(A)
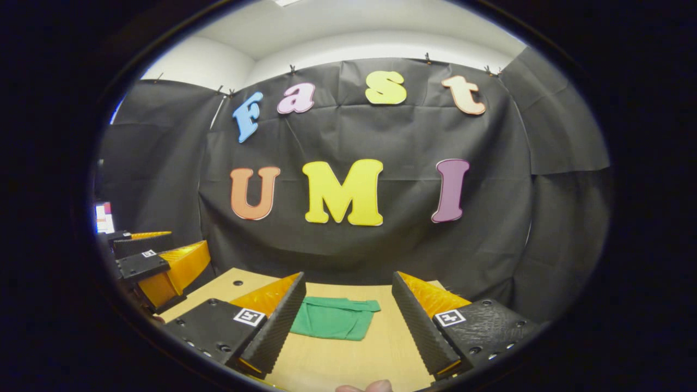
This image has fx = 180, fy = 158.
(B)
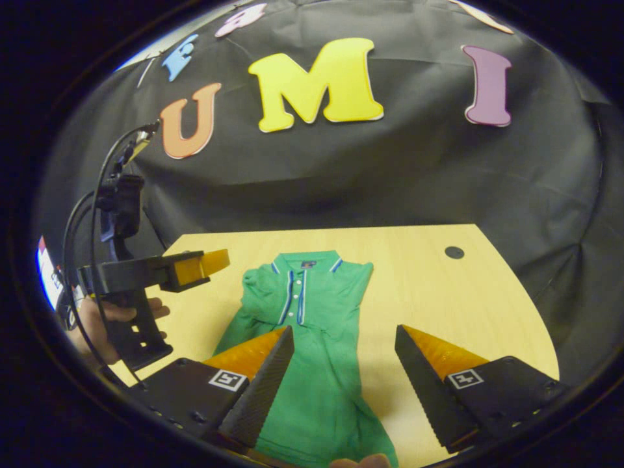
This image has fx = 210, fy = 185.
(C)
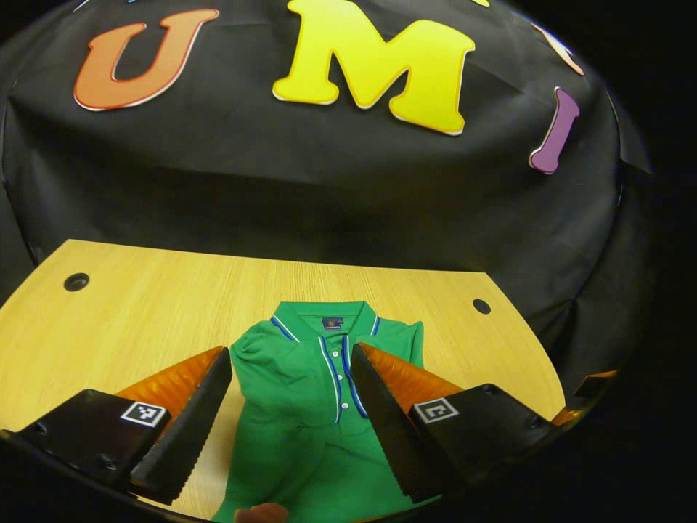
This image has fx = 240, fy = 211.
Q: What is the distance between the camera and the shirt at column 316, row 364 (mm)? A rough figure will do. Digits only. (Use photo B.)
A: 277
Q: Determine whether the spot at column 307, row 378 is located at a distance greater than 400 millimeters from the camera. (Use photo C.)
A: nope
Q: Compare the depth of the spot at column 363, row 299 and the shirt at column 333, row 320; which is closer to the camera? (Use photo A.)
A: shirt at column 333, row 320
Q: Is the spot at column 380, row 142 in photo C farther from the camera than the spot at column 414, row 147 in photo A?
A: nope
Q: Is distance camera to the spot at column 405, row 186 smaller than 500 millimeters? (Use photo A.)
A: nope
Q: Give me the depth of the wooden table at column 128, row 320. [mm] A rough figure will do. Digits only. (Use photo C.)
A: 222
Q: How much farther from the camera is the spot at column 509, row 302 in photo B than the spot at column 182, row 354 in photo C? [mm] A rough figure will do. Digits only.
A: 48
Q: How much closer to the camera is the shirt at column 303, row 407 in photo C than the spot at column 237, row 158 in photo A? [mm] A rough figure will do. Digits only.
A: 610
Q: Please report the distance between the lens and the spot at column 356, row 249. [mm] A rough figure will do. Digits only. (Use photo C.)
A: 467
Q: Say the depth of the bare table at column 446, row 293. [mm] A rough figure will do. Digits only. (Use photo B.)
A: 350
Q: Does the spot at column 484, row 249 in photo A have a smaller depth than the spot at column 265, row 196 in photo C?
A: nope
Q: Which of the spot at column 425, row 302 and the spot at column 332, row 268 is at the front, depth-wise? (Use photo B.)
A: spot at column 425, row 302
